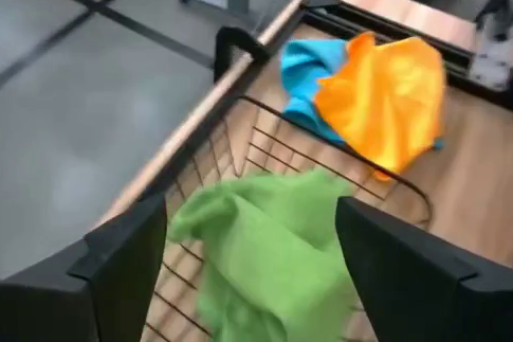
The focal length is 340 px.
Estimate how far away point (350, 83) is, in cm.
46.9
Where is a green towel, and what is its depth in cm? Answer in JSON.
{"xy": [277, 287], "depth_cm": 26.2}
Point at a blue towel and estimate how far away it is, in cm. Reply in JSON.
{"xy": [314, 56], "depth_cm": 50.2}
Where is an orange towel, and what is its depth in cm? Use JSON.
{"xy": [378, 100], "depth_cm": 46.1}
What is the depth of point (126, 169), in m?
1.415
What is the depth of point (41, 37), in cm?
181.0
